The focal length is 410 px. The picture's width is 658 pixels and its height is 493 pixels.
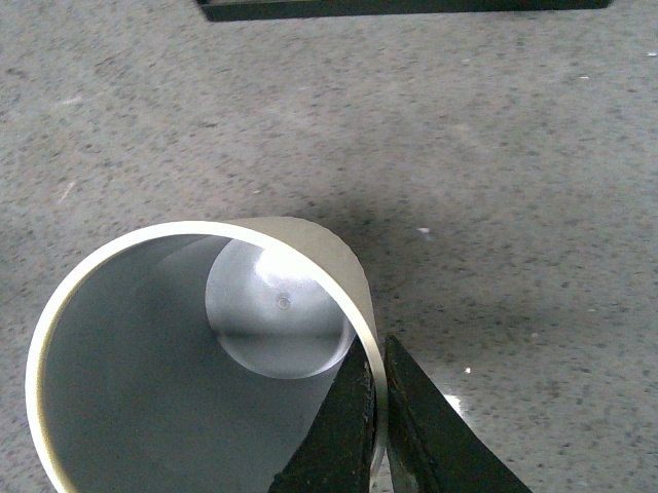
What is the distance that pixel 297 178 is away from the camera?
0.22 metres

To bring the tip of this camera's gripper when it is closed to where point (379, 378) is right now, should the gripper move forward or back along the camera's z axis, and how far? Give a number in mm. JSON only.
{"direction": "back", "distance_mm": 18}

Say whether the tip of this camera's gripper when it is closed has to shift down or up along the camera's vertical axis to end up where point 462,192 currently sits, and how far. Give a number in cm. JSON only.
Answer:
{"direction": "up", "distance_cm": 5.2}

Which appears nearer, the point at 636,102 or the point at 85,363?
the point at 85,363

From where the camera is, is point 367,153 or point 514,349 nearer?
point 514,349

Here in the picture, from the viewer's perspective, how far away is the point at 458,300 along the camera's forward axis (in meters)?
0.20

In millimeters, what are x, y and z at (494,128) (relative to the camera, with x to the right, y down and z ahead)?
(84, -63, 208)

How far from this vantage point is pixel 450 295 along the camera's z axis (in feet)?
0.66

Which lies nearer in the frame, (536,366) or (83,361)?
(83,361)

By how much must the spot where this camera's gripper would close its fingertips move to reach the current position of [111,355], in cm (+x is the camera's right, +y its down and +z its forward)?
(-6.7, 0.6, 1.0)

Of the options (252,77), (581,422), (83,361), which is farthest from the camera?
(252,77)

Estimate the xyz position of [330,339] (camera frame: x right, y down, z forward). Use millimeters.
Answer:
(0, 35, 162)

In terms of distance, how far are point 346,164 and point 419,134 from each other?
0.04 m

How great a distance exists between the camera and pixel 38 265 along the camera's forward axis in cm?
23.3

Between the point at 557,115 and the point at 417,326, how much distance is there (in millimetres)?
128

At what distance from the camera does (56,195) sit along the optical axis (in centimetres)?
23.7

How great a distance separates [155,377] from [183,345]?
0.02 metres

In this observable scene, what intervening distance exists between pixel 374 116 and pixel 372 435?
17.3 cm

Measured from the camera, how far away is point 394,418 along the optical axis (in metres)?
0.08

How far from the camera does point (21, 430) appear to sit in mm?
223

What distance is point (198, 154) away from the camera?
0.23 meters

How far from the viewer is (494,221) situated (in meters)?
0.20

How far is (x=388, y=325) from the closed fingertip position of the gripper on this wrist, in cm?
10.6

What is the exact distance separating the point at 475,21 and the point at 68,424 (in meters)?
0.25

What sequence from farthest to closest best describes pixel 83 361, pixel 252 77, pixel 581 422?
pixel 252 77
pixel 581 422
pixel 83 361

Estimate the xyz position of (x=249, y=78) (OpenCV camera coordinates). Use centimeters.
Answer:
(-4.5, -9.8, 23.0)

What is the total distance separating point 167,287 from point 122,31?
19.5 cm
